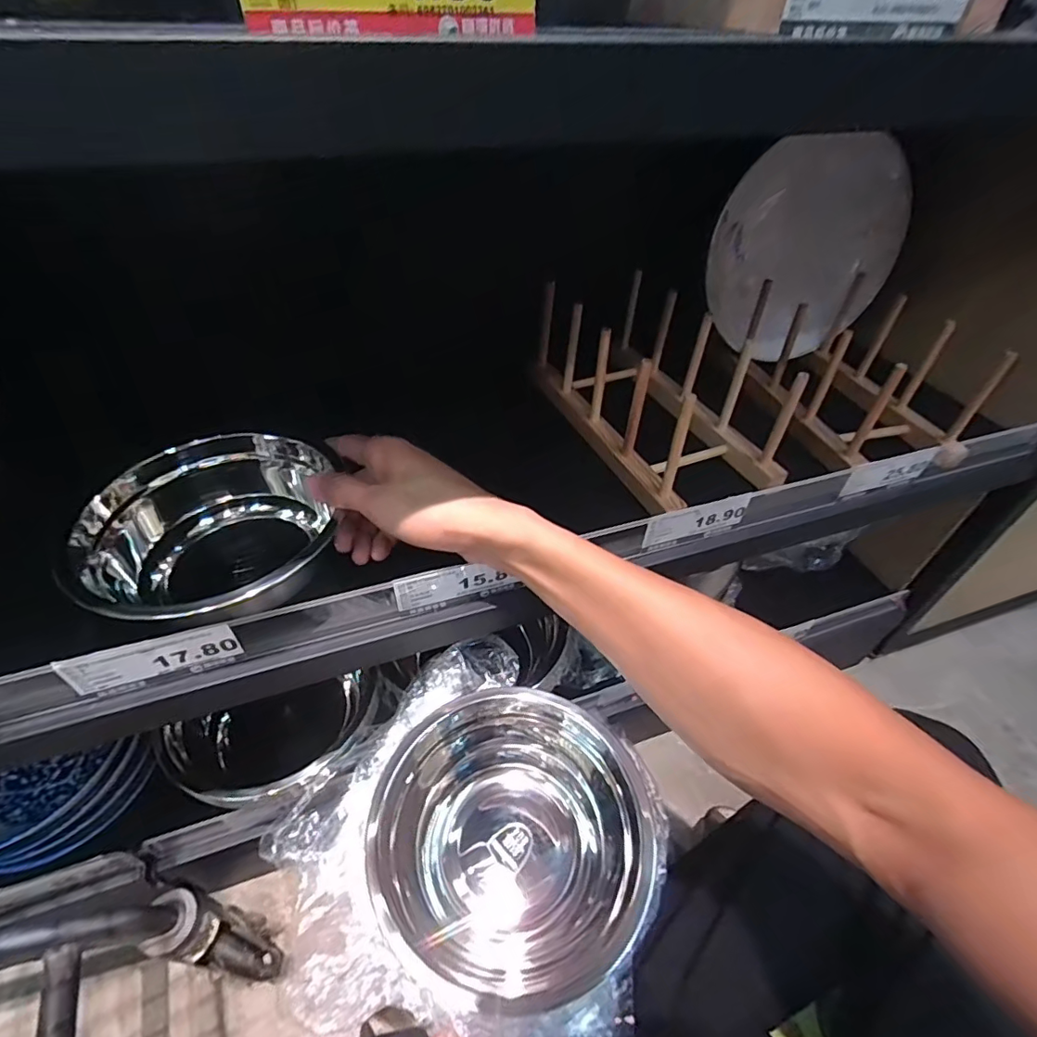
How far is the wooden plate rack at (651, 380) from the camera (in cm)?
49.8
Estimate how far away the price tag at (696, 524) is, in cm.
41.8
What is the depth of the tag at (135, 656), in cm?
32.1
